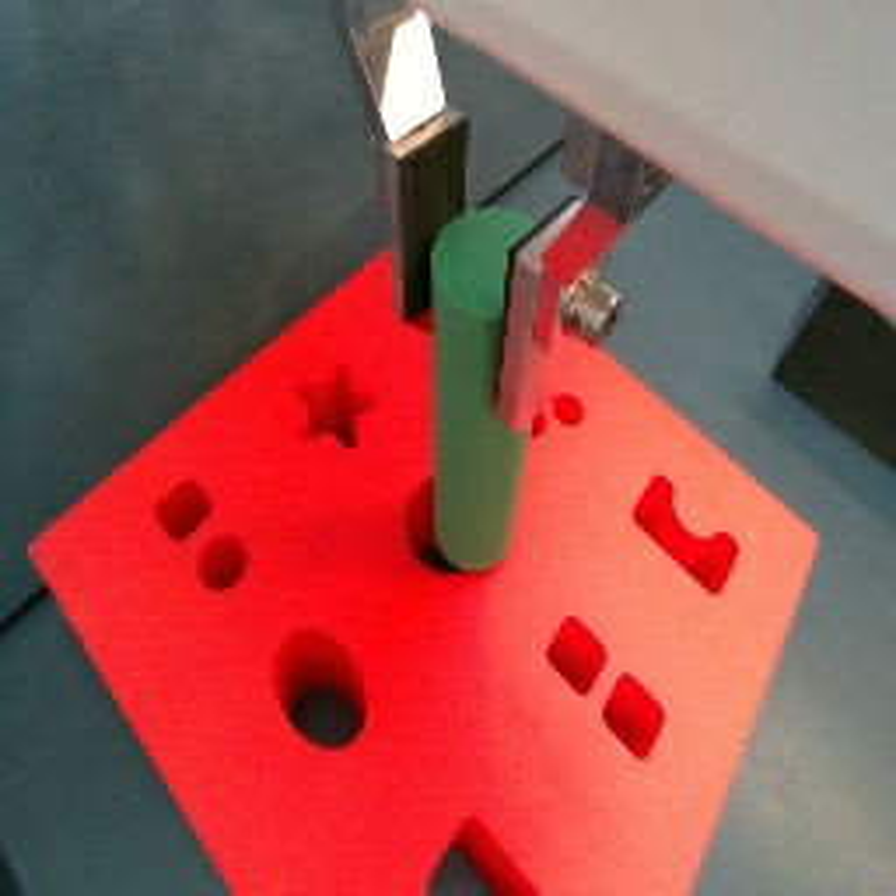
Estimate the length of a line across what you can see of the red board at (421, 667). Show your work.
Actual span ≈ 23.4 cm
Edges: (207, 848), (697, 435)
Span in pixels = √((697 - 207)² + (848 - 435)²) = 641 px
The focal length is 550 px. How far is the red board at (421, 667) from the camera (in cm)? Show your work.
Distance = focal length · actual span / span in pixels = 550 · 23.4 / 641 = 20.1 cm
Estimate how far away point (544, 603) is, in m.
0.21
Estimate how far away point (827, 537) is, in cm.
30.2
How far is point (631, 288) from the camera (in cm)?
38.0
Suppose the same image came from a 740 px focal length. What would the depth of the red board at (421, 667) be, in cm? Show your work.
Distance = focal length · actual span / span in pixels = 740 · 23.4 / 641 = 27.0 cm
